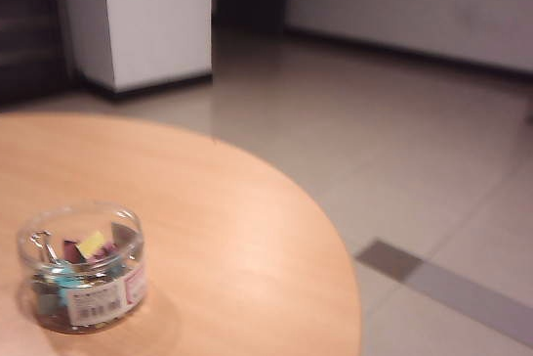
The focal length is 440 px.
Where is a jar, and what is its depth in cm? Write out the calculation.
Location: (86, 268)
Edge pixels: (30, 281), (144, 253)
Size in the image = √((144 - 30)² + (281 - 253)²) = 117 px
Physical size ≈ 9.0 cm
Depth = focal length × physical size / size in the image = 440 × 9.0 / 117 = 33.8 cm
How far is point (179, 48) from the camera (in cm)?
331.0
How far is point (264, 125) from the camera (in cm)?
292.2
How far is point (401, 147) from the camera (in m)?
2.664
